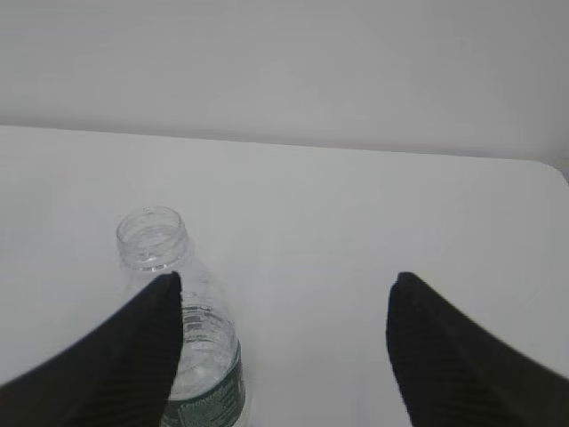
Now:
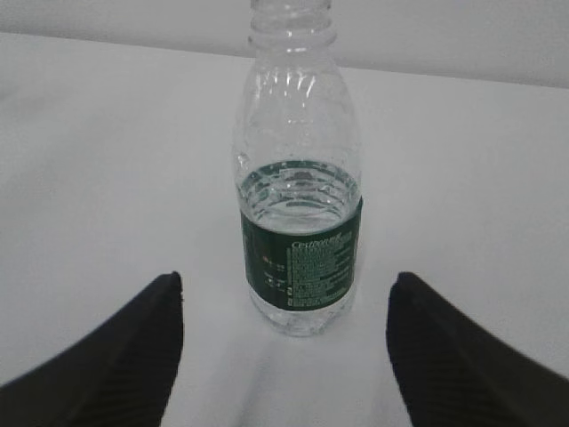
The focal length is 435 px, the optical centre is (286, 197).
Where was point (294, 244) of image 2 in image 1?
[183, 405]
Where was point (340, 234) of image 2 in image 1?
[222, 387]
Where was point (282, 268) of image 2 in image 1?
[176, 421]
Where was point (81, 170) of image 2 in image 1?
out of view
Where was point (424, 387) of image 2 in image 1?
on the gripper
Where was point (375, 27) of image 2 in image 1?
[263, 106]
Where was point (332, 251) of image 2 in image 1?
[218, 400]
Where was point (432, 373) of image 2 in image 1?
on the gripper
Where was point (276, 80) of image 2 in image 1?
hidden
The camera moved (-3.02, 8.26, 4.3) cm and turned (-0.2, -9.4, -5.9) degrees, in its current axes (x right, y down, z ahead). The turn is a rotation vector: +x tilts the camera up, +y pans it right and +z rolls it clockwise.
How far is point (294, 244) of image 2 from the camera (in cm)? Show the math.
In image 1: (183, 405)
Lens distortion: small
Without the rotation = (183, 405) rotated by (0.2, 9.4, 5.9) degrees = (236, 390)
Disparity in y = 390 - 244 = 146 px
Pixels from centre = 390 - 197 = 193 px
Depth = (focal length · move down - pixels from centre · move ahead) / disparity = (435 · 8.26 - 193 · 4.3) / 146 = (3593.1 - 829.9) / 146 = 2763.2 / 146 = 18.9 cm
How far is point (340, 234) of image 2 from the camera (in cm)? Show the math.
In image 1: (222, 387)
Lens distortion: small
Without the rotation = (222, 387) rotated by (0.2, 9.4, 5.9) degrees = (275, 379)
Disparity in y = 379 - 234 = 145 px
Pixels from centre = 379 - 197 = 182 px
Depth = (focal length · move down - pixels from centre · move ahead) / disparity = (435 · 8.26 - 182 · 4.3) / 145 = (3593.1 - 782.6) / 145 = 2810.5 / 145 = 19.4 cm
